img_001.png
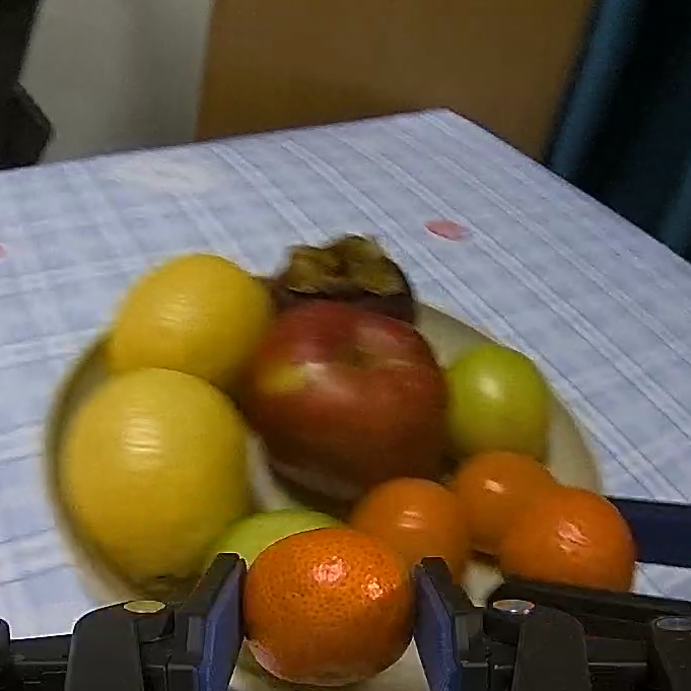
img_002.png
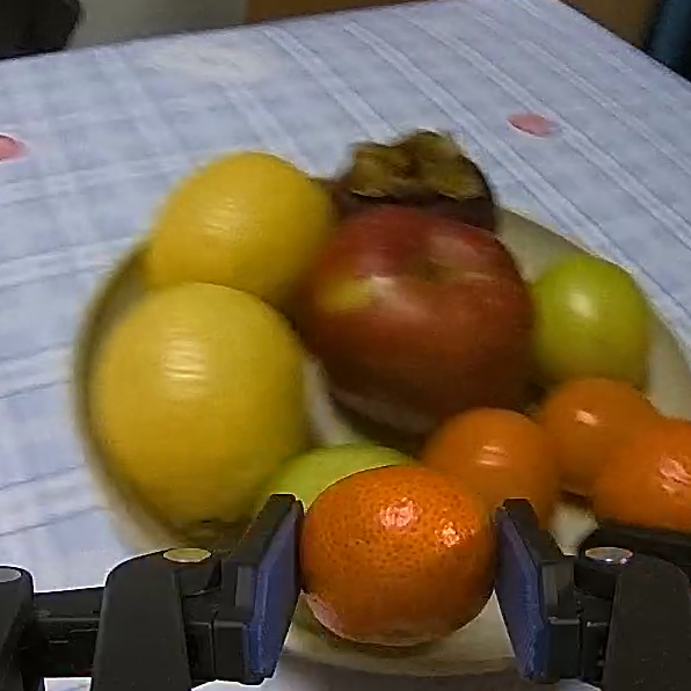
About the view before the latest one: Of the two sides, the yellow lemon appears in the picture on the left.
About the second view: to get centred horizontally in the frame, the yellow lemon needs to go right.
